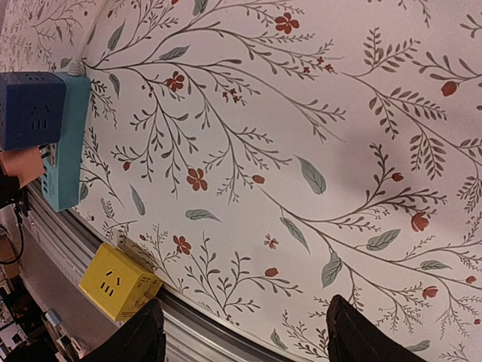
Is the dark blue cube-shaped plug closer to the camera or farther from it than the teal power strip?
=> closer
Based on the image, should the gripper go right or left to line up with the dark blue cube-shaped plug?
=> left
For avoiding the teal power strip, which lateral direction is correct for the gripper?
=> right
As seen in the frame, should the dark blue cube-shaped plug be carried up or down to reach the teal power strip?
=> down
